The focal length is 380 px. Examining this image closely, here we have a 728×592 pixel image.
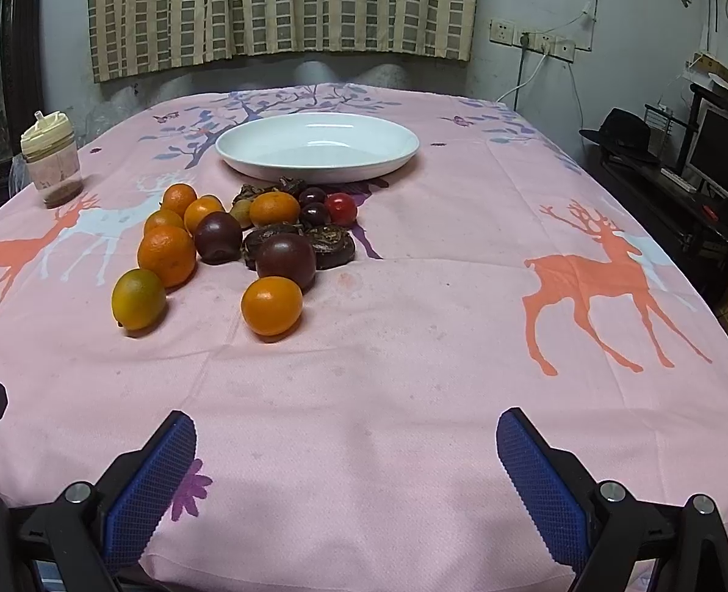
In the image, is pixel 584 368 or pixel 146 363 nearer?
pixel 146 363

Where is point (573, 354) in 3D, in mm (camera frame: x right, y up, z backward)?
(138, -37, -219)

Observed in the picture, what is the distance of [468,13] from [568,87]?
1.663 feet

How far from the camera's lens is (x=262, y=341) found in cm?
21.8

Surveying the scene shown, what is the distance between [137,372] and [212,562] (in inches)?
4.49

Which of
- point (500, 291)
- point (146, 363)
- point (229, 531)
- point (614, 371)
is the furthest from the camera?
point (500, 291)

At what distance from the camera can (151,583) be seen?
107 mm

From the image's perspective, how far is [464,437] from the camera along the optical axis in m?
0.17

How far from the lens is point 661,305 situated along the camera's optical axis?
0.839ft

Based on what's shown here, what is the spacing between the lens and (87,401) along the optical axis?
6.23 inches

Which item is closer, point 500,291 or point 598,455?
point 598,455

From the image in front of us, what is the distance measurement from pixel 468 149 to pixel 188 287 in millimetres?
439

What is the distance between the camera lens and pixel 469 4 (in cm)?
88.8

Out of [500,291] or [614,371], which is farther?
[500,291]

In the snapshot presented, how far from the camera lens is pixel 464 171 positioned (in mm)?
442

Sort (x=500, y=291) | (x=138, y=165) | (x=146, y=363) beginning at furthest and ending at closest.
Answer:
(x=138, y=165)
(x=500, y=291)
(x=146, y=363)

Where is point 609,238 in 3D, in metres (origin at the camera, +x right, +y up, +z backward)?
(0.259, 0.062, -0.333)

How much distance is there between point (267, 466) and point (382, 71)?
1341 mm

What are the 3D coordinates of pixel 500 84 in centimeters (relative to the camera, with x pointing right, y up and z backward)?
(50.8, 77.9, -116.0)

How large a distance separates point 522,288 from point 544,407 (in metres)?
0.10

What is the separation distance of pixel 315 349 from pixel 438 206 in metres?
0.23

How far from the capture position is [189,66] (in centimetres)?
111.7

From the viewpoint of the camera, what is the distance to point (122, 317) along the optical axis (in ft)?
0.67
